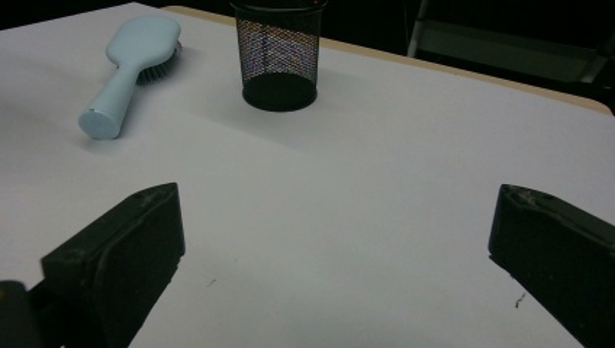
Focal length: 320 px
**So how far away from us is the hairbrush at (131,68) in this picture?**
The hairbrush at (131,68) sits about 32.0 centimeters away.

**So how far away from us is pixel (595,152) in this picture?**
Pixel (595,152) sits about 29.4 centimeters away.

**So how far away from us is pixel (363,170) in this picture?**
Pixel (363,170) sits about 26.0 centimeters away.

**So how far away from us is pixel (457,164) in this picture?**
Pixel (457,164) sits about 27.2 centimeters away.

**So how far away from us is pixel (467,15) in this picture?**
Pixel (467,15) sits about 149.5 centimeters away.

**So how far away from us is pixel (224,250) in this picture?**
Pixel (224,250) sits about 19.7 centimeters away.

